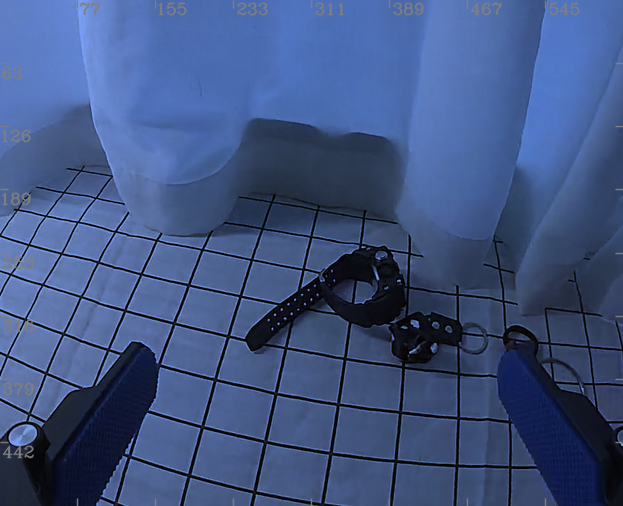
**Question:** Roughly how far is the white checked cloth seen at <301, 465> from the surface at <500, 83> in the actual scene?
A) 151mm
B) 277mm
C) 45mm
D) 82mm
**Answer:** B

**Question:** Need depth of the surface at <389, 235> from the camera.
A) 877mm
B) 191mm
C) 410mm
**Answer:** C

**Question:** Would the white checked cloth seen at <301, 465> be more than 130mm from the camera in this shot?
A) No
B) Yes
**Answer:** B

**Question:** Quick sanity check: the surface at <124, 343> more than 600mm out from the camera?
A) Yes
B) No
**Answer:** B

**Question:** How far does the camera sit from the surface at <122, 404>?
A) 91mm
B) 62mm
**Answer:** A

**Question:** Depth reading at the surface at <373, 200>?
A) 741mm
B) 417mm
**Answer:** B

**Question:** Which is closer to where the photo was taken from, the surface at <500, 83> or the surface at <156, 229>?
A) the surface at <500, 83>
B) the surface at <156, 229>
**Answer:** A

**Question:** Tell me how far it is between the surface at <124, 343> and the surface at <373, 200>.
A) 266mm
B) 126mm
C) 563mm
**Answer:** A

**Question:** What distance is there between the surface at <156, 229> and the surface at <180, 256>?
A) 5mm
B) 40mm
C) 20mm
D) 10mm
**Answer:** B

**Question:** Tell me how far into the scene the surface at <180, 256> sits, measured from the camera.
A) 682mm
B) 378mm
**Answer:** B

